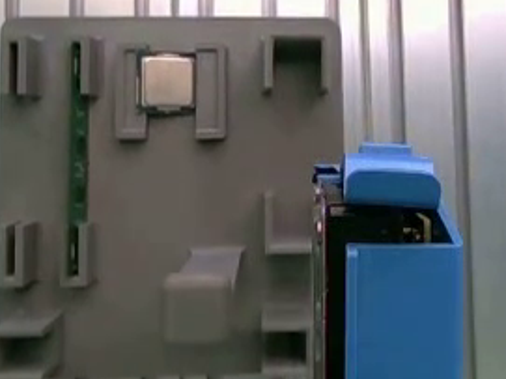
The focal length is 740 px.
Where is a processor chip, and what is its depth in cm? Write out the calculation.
Pixel: (170, 84)
Endpoints: (166, 55), (166, 112)
Span in pixels = 112 - 55 = 57 px
Physical span ≈ 3.4 cm
Depth = focal length · physical span / span in pixels = 740 · 3.4 / 57 = 44.1 cm
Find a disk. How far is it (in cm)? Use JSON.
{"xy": [402, 290], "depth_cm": 11.5}
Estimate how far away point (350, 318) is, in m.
0.115
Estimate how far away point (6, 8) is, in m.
0.453
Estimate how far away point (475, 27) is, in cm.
47.4
